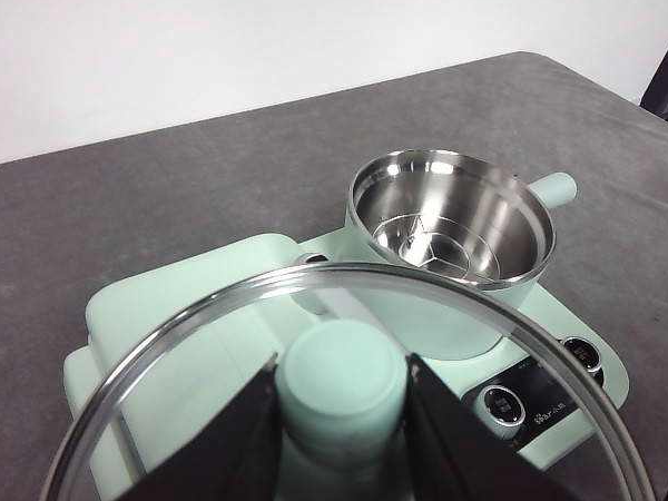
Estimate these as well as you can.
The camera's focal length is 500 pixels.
Query: closest to cam between point (158, 415) and point (27, 336)?
Result: point (158, 415)
Query: Using depth, how far is point (537, 488) from point (143, 95)? (Unit: cm)
Result: 66.1
Query: Can you tell if point (143, 95) is more than 80 cm away from the camera?
Result: No.
Query: Now find how far point (158, 415) is from point (311, 58). (Unit: cm)
Result: 57.4
Query: Is point (616, 256) nearer to the point the photo was taken from than point (537, 488)?
Result: No.
Query: Where along the depth axis is point (311, 58), counting from the camera? (Unit: cm)
Result: 73.1
Query: the depth at point (630, 156)? (Unit: cm)
Result: 75.1
